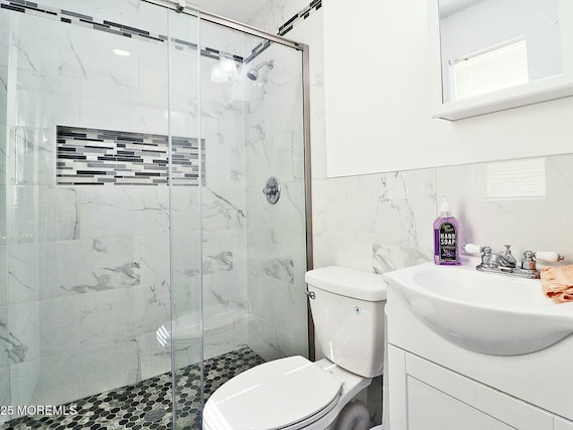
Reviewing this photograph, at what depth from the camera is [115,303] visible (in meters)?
1.85

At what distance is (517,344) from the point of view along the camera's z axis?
0.57 m

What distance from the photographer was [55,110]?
66.8 inches

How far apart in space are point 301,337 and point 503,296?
117cm

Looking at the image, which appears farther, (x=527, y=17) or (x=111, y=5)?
(x=111, y=5)

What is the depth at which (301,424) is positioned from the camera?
0.92 meters

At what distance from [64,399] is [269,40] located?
2.25 meters

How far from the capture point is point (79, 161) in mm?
1779

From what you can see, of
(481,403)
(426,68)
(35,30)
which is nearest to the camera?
(481,403)

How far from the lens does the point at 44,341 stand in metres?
1.68

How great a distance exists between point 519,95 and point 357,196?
0.71m

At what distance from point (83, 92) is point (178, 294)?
1322 mm

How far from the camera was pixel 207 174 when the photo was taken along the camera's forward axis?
1.69 m

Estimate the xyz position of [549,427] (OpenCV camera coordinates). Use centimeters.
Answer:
(48, 39, 55)

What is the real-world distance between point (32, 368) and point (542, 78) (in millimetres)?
2461

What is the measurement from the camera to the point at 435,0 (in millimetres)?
989

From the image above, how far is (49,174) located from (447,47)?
197 centimetres

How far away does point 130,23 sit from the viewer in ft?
6.10

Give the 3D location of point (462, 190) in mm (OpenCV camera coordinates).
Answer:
(603, -82, 1023)

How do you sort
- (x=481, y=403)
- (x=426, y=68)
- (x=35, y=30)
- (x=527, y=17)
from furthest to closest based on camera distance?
(x=35, y=30), (x=426, y=68), (x=527, y=17), (x=481, y=403)

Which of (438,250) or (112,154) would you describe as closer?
(438,250)

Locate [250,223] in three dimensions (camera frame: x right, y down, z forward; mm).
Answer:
(-223, 50, 1919)

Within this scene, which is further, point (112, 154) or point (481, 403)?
point (112, 154)
